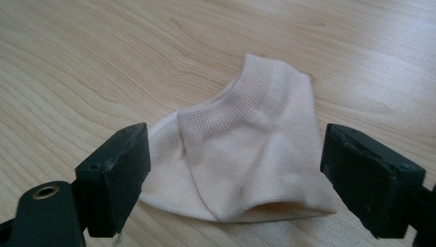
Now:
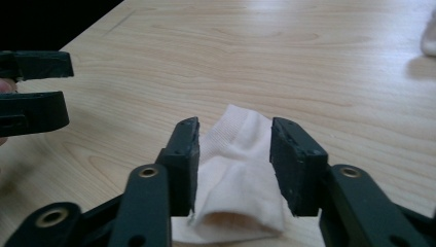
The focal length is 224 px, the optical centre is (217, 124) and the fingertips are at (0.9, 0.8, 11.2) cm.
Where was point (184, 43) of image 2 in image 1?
[123, 33]
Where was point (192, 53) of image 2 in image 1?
[128, 54]
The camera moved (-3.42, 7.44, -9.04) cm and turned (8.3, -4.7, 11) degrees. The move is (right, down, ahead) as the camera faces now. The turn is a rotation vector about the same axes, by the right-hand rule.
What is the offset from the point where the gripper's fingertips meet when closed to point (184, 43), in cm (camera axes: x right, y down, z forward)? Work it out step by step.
In image 1: (123, 33)
Lens distortion: small
With the camera's turn undone = (123, 33) rotated by (-8.3, 4.7, -11) degrees = (136, 87)
Disparity in x = 136 - 184 = -48 px
Pixels from centre = 136 - 217 = -81 px
Depth = (focal length * move right - pixels from centre * move ahead) / disparity = (224 * (-3.42) - (-81) * (-9.04)) / (-48) = (-766.08 - 732.24) / (-48) = -1498.32 / (-48) = 31.2 cm
Right of the camera = (x - centre x) * depth / focal length = (184 - 217) * 31.2 / 224 = -4.6 cm
Down from the camera = (y - centre y) * depth / focal length = (43 - 124) * 31.2 / 224 = -11.3 cm
From the fingertips = (right, down, depth) - fingertips = (-4.6, -11.3, 31.2) - (0.9, 0.8, 11.2) = (-5.5, -12.1, 20.0) cm
If I closed now, would that point be between the fingertips? no
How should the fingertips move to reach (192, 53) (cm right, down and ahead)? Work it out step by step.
In image 1: (128, 54)
Lens distortion: small
With the camera's turn undone = (128, 54) rotated by (-8.3, 4.7, -11) degrees = (143, 105)
Disparity in y = 105 - 53 = 52 px
Pixels from centre = 105 - 124 = -19 px
Depth = (focal length * move down - pixels from centre * move ahead) / disparity = (224 * 7.44 - (-19) * (-9.04)) / 52 = (1666.56 - 171.76) / 52 = 1494.8 / 52 = 28.7 cm
Right of the camera = (x - centre x) * depth / focal length = (192 - 217) * 28.7 / 224 = -3.2 cm
Down from the camera = (y - centre y) * depth / focal length = (53 - 124) * 28.7 / 224 = -9.1 cm
From the fingertips = (right, down, depth) - fingertips = (-3.2, -9.1, 28.7) - (0.9, 0.8, 11.2) = (-4.1, -9.9, 17.5) cm
If I closed now, would that point be between the fingertips? no
